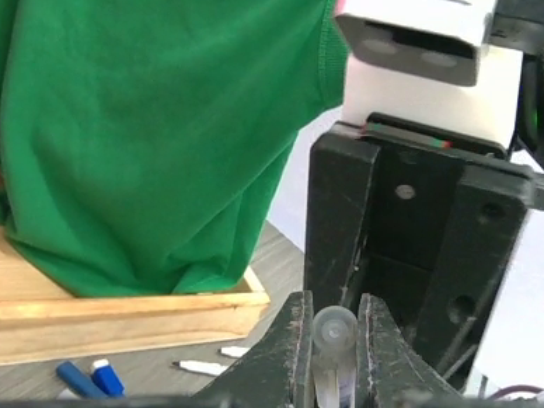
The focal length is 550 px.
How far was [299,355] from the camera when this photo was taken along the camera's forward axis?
9.9cm

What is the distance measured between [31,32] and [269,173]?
19.8cm

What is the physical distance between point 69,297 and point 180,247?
10.0 cm

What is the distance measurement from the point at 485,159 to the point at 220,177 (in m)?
0.268

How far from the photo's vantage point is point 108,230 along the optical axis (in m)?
0.486

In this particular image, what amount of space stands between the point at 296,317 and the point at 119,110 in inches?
13.73

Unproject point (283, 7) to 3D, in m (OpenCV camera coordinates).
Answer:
(0.008, -0.124, 0.357)

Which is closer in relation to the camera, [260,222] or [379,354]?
[379,354]

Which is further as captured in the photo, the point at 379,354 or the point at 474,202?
the point at 474,202

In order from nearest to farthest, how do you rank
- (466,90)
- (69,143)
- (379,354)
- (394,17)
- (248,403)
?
(248,403) → (379,354) → (394,17) → (466,90) → (69,143)

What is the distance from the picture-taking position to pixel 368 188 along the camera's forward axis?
175mm

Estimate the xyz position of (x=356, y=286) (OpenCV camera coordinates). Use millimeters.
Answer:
(30, 29, 192)

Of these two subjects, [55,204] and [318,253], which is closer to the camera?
[318,253]

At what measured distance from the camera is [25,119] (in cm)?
45.0

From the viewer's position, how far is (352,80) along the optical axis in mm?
190

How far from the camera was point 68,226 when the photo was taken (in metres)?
0.478

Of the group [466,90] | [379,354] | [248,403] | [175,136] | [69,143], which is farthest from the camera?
[69,143]

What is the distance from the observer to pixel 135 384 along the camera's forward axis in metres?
0.444

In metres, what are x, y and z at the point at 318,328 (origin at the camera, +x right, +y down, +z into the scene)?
(0.011, 0.029, 0.124)

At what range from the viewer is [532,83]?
9.28 inches

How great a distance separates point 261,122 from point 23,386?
0.815 feet

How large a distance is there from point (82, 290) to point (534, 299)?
0.547 metres

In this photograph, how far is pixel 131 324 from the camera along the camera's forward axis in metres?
0.443
